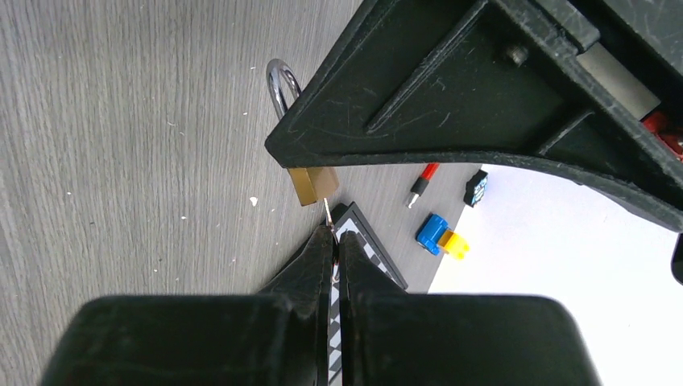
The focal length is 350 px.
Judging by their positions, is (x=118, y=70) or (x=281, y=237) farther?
(x=281, y=237)

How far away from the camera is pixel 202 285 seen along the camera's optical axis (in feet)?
1.05

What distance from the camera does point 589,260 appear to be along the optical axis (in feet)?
1.97

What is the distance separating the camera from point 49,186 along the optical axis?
0.662 ft

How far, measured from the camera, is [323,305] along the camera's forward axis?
70 mm

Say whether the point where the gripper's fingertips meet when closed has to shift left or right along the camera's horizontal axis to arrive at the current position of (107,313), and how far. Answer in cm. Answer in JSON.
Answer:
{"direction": "left", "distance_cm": 1.9}

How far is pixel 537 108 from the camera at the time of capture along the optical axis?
9.6 cm

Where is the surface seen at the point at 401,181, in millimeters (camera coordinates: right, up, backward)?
(81, 18, -486)

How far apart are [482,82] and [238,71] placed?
199mm

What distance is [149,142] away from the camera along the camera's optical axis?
0.23 metres

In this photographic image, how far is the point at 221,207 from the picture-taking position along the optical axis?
0.29 meters

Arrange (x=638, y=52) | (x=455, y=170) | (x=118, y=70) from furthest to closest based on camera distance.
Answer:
(x=455, y=170)
(x=118, y=70)
(x=638, y=52)

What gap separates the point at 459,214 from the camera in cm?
71.8

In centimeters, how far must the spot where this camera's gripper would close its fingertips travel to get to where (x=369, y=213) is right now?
31.9

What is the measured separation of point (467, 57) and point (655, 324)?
695 mm

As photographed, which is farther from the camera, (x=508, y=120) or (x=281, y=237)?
(x=281, y=237)

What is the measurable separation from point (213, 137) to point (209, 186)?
1.61 inches

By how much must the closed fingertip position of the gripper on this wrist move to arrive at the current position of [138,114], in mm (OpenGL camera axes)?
(-126, 67, -67)

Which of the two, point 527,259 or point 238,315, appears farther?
point 527,259

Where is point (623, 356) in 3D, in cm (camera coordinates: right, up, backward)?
(47.8, -27.7, -58.8)

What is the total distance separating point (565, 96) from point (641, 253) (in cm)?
63.4

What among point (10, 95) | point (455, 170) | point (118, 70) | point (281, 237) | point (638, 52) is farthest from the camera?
point (455, 170)

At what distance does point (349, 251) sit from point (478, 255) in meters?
0.70

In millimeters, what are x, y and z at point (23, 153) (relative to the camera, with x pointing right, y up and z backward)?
(-173, 22, -187)

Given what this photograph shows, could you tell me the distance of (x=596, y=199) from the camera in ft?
1.91

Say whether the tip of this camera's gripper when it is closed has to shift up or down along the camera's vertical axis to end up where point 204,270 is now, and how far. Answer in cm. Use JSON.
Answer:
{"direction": "down", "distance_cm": 5.2}
